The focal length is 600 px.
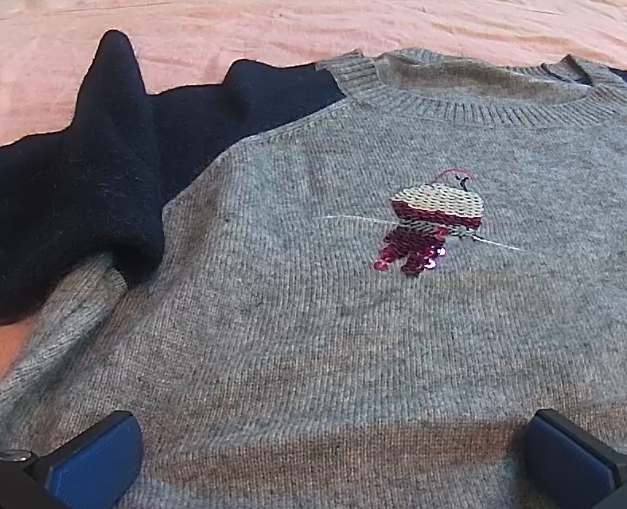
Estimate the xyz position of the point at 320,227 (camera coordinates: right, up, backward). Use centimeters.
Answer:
(0.2, 0.9, -20.5)

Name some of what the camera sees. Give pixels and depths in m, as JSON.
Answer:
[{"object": "sweater", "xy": [422, 320], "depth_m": 0.169}]

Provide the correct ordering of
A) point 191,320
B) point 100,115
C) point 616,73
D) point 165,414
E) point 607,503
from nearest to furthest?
point 607,503 < point 165,414 < point 191,320 < point 100,115 < point 616,73

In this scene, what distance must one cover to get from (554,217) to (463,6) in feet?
1.017

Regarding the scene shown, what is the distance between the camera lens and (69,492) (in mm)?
95

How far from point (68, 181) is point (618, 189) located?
0.709 feet

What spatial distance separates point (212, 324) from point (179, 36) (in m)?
0.291

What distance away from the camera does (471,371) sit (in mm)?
154

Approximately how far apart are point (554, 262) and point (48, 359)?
0.160 meters

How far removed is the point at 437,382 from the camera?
0.495 ft

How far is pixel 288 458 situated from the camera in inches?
5.24

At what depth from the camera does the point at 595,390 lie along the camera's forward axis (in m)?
0.148

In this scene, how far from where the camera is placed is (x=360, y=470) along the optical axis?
0.130m

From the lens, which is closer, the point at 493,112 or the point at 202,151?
the point at 202,151

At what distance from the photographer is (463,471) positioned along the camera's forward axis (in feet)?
0.427

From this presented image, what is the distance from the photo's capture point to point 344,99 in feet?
0.948

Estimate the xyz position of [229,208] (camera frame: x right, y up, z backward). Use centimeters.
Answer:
(-2.8, 1.6, -20.0)

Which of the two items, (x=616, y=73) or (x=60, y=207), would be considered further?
(x=616, y=73)
